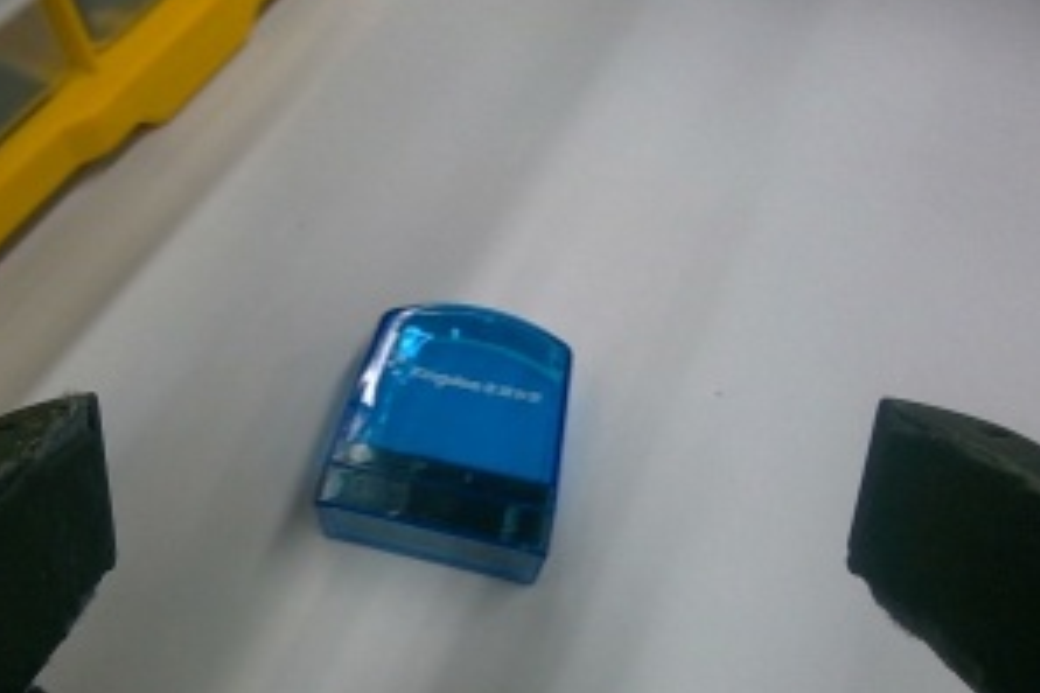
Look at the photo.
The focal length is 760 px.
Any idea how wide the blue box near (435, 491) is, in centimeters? Around 4.9 cm across.
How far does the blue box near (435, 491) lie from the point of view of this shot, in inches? Close to 6.4 in.
